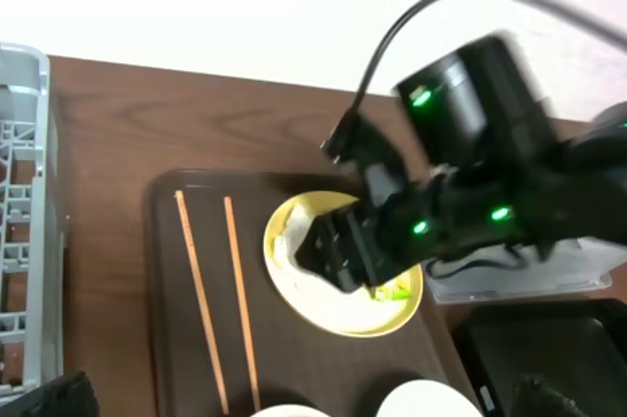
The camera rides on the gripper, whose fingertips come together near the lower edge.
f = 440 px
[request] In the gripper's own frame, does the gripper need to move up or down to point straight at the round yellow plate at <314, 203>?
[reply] Down.
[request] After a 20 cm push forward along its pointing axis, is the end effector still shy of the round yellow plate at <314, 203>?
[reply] Yep.
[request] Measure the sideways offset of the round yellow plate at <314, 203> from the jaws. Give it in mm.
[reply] Right: 16 mm.
